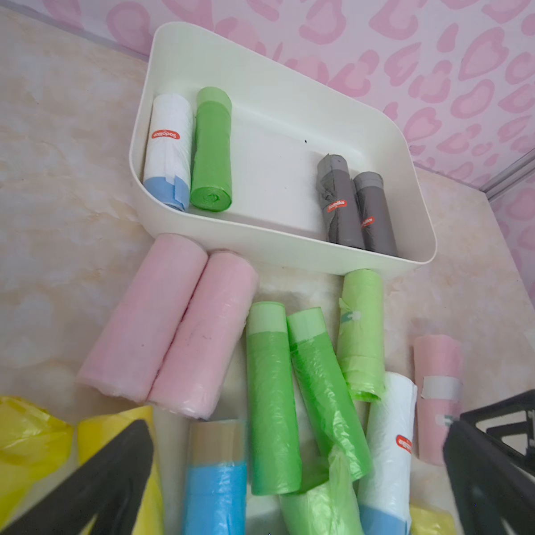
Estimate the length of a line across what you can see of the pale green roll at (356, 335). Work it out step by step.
Real size ~ 4.9 cm
Opposite edges: (338, 336), (383, 335)
Size in the image = sqrt((383 - 338)**2 + (336 - 335)**2) = 45 px
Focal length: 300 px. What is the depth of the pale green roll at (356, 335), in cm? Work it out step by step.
Distance = focal length * real size / size in the image = 300 * 4.9 / 45 = 32.7 cm
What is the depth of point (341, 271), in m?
0.37
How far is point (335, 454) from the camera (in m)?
0.25
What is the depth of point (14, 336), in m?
0.22
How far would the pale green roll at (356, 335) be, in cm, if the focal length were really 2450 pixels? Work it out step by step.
Distance = focal length * real size / size in the image = 2450 * 4.9 / 45 = 266.8 cm
